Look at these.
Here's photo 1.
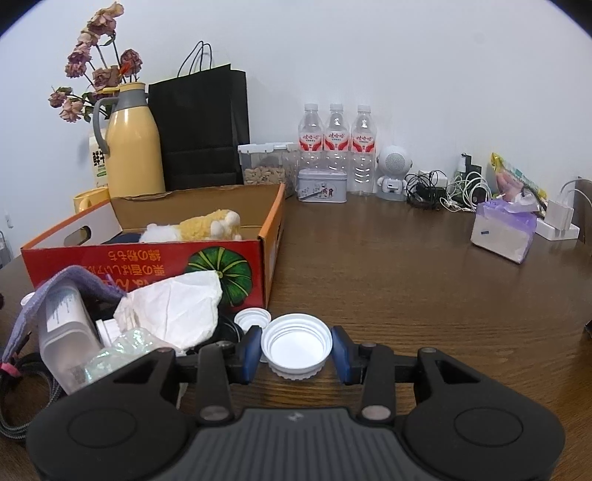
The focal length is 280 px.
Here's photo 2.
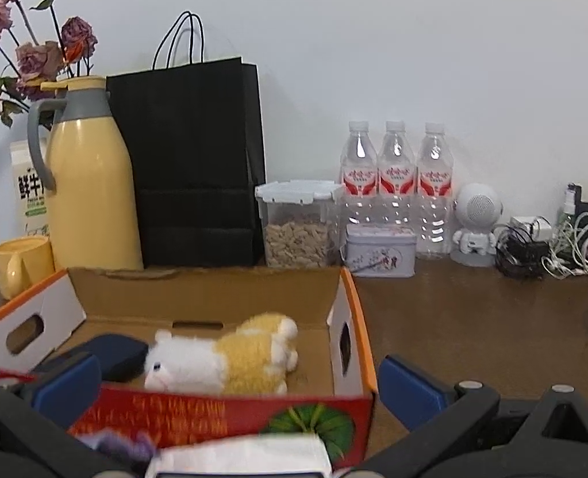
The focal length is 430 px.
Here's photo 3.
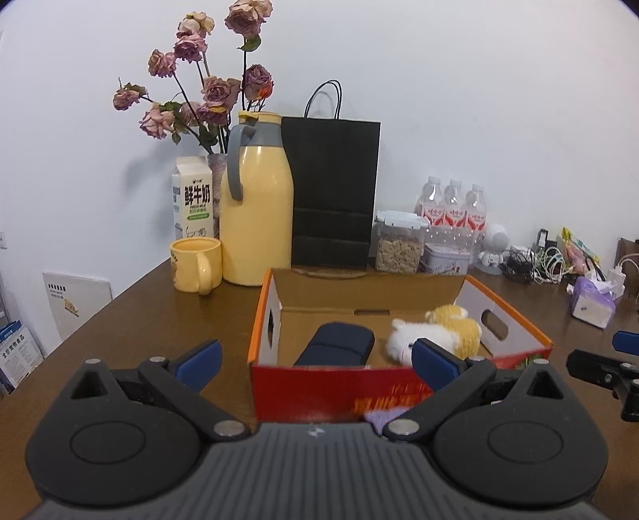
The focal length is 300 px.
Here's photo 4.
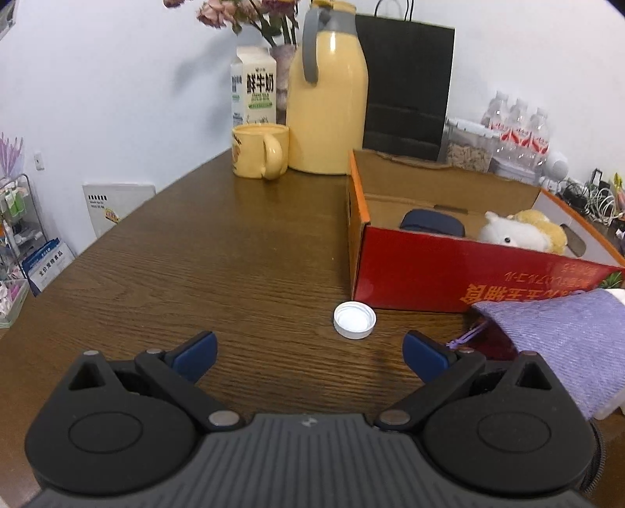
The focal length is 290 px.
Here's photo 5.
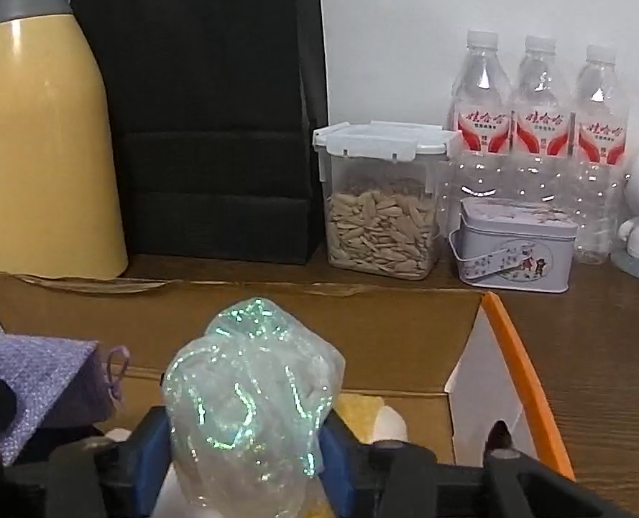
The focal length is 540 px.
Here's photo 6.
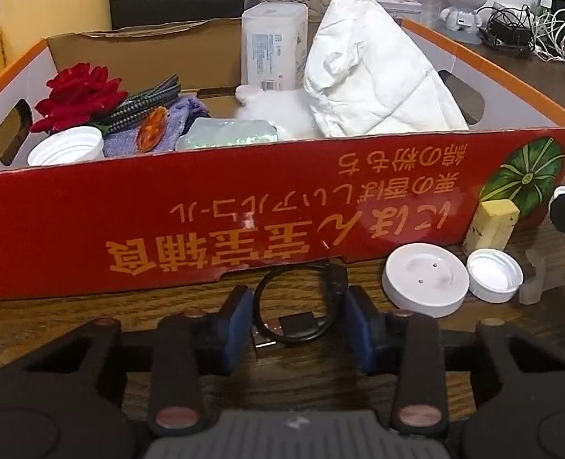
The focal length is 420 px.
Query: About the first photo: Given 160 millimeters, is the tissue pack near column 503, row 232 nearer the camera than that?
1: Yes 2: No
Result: 2
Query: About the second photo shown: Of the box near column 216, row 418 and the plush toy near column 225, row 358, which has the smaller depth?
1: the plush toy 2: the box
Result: 2
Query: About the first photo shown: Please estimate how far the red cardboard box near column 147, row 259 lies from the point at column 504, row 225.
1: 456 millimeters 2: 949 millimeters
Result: 1
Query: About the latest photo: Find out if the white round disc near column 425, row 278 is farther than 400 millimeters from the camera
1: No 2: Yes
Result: 1
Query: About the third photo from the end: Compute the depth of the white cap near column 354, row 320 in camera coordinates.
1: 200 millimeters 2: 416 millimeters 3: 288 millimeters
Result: 1
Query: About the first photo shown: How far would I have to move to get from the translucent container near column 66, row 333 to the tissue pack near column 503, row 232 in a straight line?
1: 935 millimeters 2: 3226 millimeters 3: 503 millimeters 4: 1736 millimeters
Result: 3
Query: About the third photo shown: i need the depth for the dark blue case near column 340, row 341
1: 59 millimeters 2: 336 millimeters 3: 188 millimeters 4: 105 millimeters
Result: 2
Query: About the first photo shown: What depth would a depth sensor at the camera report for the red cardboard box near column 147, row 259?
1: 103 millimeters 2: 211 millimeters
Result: 2
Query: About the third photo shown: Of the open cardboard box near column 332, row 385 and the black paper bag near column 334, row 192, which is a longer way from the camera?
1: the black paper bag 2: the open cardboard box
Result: 1
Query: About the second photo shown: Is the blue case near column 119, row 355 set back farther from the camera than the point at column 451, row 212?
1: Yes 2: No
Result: 2
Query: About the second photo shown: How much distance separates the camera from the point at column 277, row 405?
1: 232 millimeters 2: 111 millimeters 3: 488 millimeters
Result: 1
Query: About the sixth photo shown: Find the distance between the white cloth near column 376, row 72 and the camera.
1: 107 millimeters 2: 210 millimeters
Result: 2
